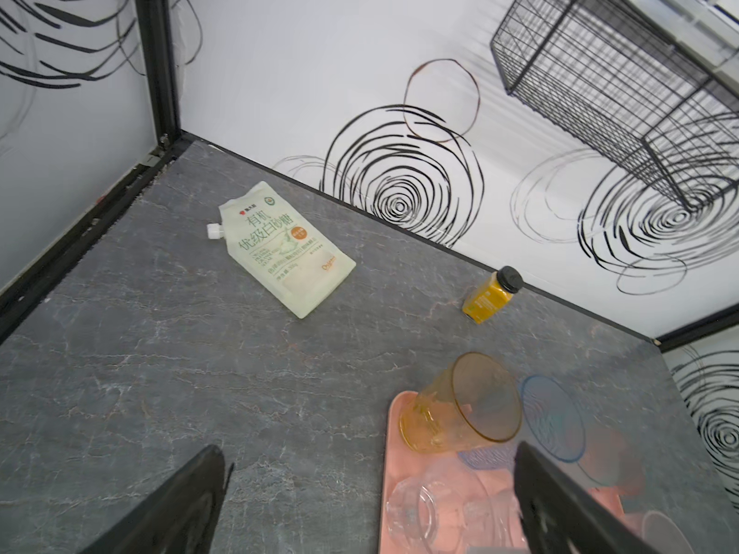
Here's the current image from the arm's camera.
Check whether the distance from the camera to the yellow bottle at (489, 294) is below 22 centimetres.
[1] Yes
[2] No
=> 2
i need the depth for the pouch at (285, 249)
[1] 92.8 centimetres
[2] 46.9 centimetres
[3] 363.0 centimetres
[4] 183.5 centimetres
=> 2
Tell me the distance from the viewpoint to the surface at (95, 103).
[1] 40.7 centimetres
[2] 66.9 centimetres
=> 1
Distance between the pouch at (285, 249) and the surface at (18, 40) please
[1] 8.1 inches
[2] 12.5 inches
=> 2
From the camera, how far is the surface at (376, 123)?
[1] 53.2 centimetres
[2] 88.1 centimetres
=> 1
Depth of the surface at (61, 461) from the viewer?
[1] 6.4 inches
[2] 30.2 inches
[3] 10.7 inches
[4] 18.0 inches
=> 3
